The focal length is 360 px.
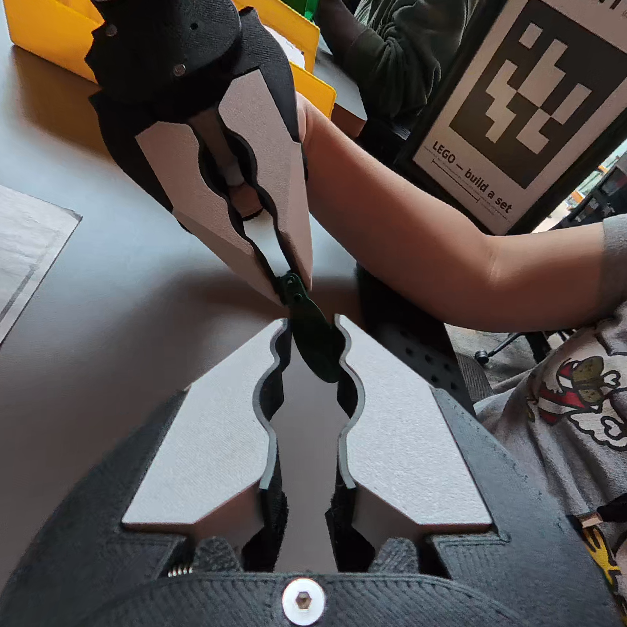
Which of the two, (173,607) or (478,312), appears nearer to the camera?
(173,607)

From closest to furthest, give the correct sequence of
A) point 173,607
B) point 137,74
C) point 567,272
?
1. point 173,607
2. point 137,74
3. point 567,272

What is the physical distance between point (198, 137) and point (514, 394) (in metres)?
0.352

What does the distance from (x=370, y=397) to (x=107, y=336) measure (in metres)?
0.179

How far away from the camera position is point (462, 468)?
0.070 m

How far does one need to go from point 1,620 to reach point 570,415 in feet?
1.195

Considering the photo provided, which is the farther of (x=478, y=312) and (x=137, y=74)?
(x=478, y=312)

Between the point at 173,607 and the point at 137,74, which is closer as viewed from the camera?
the point at 173,607

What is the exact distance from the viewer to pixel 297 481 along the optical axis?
0.674 ft

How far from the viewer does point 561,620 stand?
4.6 cm

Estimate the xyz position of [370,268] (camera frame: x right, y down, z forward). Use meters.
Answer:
(0.055, -0.041, 0.351)

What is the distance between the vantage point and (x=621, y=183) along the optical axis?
148.3cm

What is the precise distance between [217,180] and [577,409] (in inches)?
12.81

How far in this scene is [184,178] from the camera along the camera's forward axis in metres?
0.167

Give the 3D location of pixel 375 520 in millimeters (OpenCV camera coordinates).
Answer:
(12, 40, 65)

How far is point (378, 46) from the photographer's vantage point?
79.5cm

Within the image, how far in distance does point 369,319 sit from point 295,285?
18.8 centimetres

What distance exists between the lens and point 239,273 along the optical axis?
0.163 m

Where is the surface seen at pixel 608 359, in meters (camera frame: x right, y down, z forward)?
(0.248, 0.040, 0.299)

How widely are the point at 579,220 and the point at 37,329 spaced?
6.855ft

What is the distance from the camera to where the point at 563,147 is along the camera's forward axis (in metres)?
0.473

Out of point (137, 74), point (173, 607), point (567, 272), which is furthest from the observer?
point (567, 272)

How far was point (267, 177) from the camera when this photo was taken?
0.162 metres
